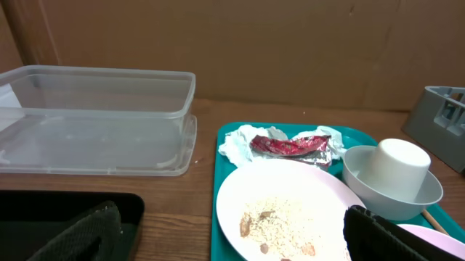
<question>What vertical direction in the picture is the white cup at [393, 173] from the wooden stick at [425, 213], up or down?</question>
<answer>up</answer>
<question>Which way across the photo must the wooden stick at [425, 213] be dragged so that it reaches the large white plate at [270, 177]? Answer right or left.</question>
<answer>left</answer>
<question>Seen from the wrist camera, is moving the large white plate at [270, 177] toward the white cup at [393, 173] a move to the right or to the left?</question>
<answer>right</answer>
<question>Does the large white plate at [270, 177] appear to the left or to the right of the smaller pale dish at [394, 209] in the frame?</question>
<answer>left</answer>
